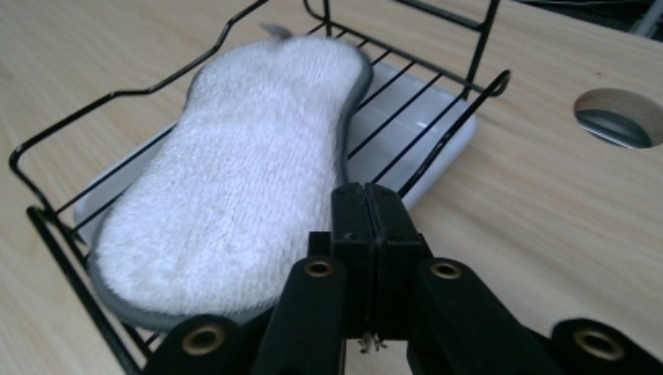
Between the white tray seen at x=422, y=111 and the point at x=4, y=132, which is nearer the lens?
The white tray seen at x=422, y=111.

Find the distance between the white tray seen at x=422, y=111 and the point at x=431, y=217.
0.062 metres.

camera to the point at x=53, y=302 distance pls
0.176 metres.

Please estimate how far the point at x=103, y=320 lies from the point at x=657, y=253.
0.260 metres.

